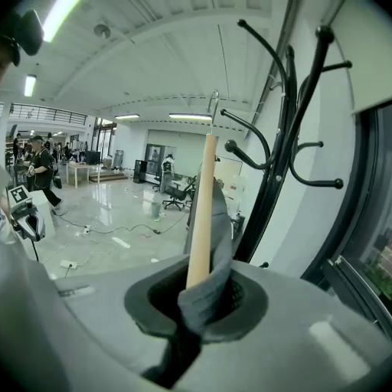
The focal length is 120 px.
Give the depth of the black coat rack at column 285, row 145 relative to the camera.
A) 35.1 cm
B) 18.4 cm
B
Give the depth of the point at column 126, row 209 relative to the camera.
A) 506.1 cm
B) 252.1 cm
B
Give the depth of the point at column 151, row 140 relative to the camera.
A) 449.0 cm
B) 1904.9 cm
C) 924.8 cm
A
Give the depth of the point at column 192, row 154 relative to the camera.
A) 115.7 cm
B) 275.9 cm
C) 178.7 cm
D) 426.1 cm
D
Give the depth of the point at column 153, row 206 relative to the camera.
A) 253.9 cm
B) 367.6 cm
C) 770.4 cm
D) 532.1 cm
A
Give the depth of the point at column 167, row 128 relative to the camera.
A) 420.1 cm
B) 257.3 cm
A
